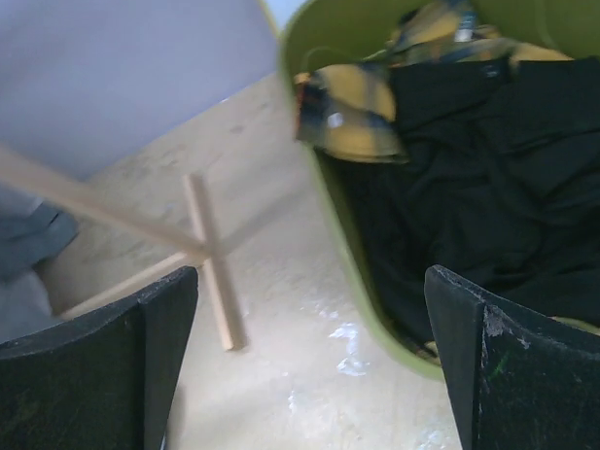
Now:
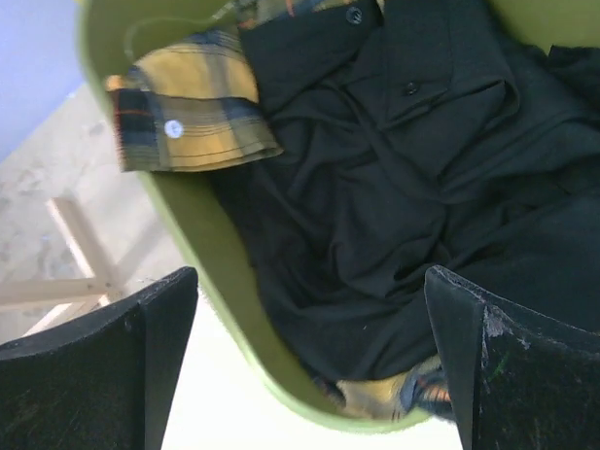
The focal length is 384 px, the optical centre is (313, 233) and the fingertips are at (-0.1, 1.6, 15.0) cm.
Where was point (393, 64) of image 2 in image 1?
[519, 108]
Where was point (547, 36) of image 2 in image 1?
out of view
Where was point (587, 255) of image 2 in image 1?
out of view
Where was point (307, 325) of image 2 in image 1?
[411, 295]
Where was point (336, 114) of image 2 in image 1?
[460, 141]
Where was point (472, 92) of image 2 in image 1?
[590, 132]
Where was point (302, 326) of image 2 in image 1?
[405, 295]
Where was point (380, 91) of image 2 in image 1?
[504, 128]
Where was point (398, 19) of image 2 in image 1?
[527, 77]
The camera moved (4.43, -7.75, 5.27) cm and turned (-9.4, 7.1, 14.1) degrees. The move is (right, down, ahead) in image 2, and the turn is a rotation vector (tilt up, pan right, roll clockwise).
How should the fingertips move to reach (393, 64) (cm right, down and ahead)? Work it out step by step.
Match in image 1: (519, 108)
Lens distortion: small
Corrected for the turn = (519, 108) rotated by (9.4, -7.1, -14.1) degrees = (431, 0)
Shift in y = 0 - 64 = -64 px
Pixels from centre = 0 - 233 = -233 px
Depth = (focal length * move down - pixels from centre * move ahead) / shift = (384 * (-7.75) - (-233) * 5.27) / (-64) = (-2976 - (-1227.91)) / (-64) = -1748.09 / (-64) = 27.3 cm
Right of the camera: about 5.7 cm
Down from the camera: about -12.2 cm
Offset = (right, down, depth) - fingertips = (5.7, -12.2, 27.3) - (-0.1, 1.6, 15.0) = (5.8, -13.8, 12.3) cm
Between the fingers? no
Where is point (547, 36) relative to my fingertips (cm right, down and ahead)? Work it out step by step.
Match in image 1: out of view, so can't triangulate
Depth by eye: about 24.7 cm
Right of the camera: about 15.3 cm
Down from the camera: about -12.9 cm
Offset = (right, down, depth) - fingertips = (15.3, -12.9, 24.7) - (-0.1, 1.6, 15.0) = (15.4, -14.5, 9.7) cm
Between the fingers? no
